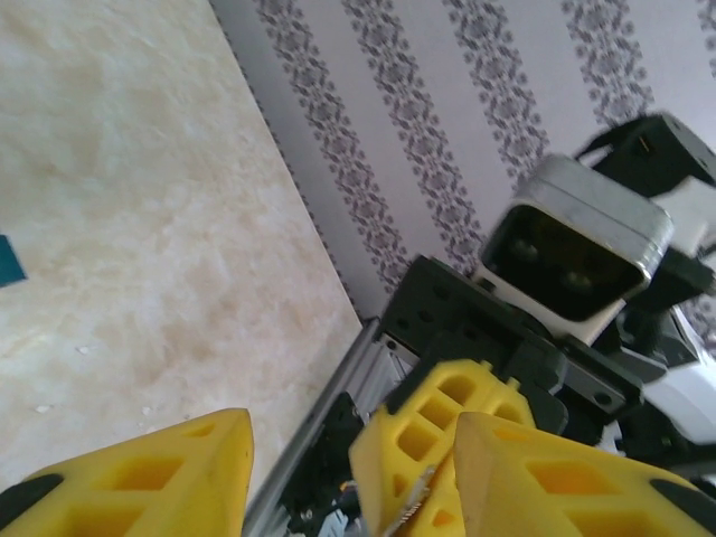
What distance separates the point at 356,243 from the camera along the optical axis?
793 mm

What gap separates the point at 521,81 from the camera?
0.620m

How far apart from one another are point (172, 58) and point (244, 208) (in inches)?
7.98

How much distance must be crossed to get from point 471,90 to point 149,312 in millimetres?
533

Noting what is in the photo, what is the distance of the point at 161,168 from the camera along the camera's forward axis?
47.4cm

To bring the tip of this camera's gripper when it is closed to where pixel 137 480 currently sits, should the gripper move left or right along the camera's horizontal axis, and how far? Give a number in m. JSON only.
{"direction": "left", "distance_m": 0.036}

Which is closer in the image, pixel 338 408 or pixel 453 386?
pixel 453 386

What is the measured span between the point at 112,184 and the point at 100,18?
195mm

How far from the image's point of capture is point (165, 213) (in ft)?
1.502

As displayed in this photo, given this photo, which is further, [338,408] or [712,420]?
[338,408]

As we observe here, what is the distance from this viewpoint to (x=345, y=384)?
2.150 feet

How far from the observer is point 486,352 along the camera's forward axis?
162 millimetres

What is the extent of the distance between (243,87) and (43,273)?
1.455ft

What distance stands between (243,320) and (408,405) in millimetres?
393

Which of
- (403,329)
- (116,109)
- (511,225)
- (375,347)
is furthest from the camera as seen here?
(375,347)

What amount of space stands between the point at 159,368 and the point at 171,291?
0.078 meters

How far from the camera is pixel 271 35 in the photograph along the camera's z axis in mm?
710

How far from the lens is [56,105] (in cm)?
38.6

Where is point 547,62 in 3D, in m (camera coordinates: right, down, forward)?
(0.272, -0.290, 0.602)

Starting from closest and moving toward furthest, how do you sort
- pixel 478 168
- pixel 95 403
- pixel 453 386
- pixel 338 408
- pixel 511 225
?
1. pixel 511 225
2. pixel 453 386
3. pixel 95 403
4. pixel 338 408
5. pixel 478 168

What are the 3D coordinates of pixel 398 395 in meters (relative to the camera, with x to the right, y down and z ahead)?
(0.016, 0.042, 0.149)

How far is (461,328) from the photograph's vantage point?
0.166 meters

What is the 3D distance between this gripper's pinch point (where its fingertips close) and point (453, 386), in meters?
0.072

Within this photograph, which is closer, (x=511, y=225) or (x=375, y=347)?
(x=511, y=225)

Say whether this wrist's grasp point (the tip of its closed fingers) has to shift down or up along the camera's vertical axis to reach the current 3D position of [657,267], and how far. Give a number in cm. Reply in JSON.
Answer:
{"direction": "up", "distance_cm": 3.5}

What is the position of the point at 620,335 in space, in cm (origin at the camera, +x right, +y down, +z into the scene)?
(14.7, 3.4, 23.7)

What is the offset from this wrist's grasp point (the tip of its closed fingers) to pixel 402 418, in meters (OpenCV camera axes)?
(0.016, 0.014, 0.051)
